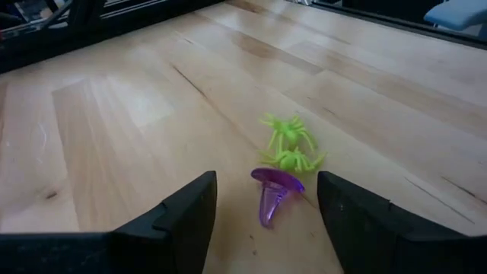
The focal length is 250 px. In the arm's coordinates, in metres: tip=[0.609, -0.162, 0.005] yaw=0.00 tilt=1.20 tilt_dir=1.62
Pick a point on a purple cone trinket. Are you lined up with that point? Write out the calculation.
Purple cone trinket: pixel (275, 193)
Where the gripper would land, going straight down: (268, 182)
Gap right in the image ≈ 0.002 m
Gap up in the image ≈ -0.004 m
Image right, in the arm's axes = (cos(yaw), sin(yaw)) = (cos(0.00), sin(0.00)) = (1.000, 0.000)
Image up, in the arm's axes = (-sin(yaw), cos(yaw)) = (0.000, 1.000)
Move = gap right × image right + gap up × image up = 0.002 × (1.000, 0.000) + (-0.004) × (0.000, 1.000) = (0.002, -0.004) m
New position = tip + move = (0.609, -0.162) + (0.002, -0.004) = (0.611, -0.166) m
Length of the move = √(0.002² + (-0.004)²) = 0.004 m
Lined up (within 0.02 m)? 0.004 < 0.02, so yes
